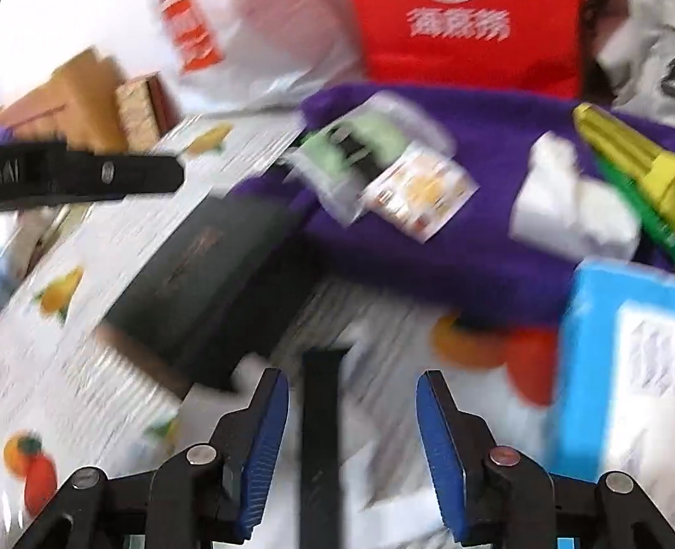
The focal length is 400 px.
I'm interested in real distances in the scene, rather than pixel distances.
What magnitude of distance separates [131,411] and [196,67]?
37.0 cm

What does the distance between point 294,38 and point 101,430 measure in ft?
1.300

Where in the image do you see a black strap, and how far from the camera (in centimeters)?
(321,472), 16.4 centimeters

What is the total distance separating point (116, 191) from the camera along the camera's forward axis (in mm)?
131

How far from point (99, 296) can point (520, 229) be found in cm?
33.6

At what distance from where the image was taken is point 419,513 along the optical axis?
154 millimetres

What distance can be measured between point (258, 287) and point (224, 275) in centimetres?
1.9

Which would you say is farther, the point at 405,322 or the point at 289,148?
the point at 289,148

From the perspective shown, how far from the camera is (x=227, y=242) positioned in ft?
0.681

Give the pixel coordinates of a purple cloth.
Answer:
(471, 254)

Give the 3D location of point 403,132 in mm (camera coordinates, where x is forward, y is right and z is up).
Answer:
(293, 51, 111)

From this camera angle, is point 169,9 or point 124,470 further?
point 169,9

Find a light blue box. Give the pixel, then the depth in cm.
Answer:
[651,389], 10.7 cm

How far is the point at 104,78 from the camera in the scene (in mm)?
738

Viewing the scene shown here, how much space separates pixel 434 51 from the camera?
1.107 feet

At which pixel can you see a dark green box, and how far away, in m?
(208, 280), 0.192 m

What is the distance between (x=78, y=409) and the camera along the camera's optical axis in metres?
0.230

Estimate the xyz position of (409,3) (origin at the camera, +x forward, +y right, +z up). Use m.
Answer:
(0.310, 0.066, 0.260)

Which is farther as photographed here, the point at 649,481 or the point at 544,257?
the point at 544,257

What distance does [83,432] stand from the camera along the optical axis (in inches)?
8.55

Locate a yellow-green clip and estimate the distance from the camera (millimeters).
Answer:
(645, 164), 175 millimeters

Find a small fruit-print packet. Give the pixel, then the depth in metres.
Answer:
[417, 193], 0.268 metres

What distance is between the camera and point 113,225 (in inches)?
14.67
